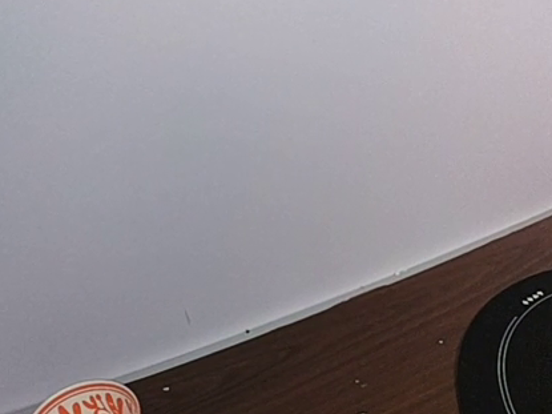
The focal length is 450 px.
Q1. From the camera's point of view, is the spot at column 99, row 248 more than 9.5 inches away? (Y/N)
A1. Y

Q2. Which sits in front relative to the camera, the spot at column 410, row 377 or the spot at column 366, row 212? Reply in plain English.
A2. That would be the spot at column 410, row 377.

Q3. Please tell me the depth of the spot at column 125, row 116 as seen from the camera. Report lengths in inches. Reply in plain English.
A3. That's 16.9 inches.

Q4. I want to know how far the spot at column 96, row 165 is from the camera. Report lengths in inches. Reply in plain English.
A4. Roughly 16.9 inches from the viewpoint.

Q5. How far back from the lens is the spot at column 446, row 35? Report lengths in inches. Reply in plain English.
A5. 21.9 inches from the camera.

